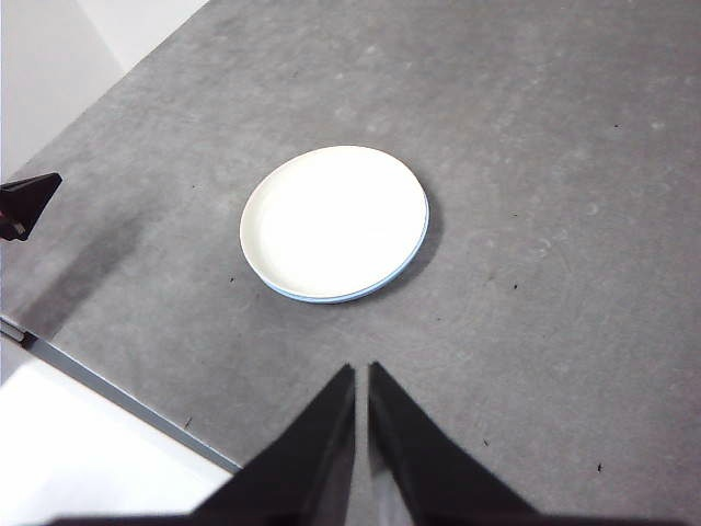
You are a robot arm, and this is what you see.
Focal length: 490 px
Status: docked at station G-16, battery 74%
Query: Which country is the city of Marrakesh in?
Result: Morocco
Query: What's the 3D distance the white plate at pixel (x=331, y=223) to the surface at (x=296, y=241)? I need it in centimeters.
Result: 4.4
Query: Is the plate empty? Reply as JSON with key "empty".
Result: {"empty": true}
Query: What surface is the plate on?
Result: It's on a flat, mottled grey surface.
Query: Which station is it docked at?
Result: It's docked at station G-16.
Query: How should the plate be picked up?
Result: Gently, by its rim
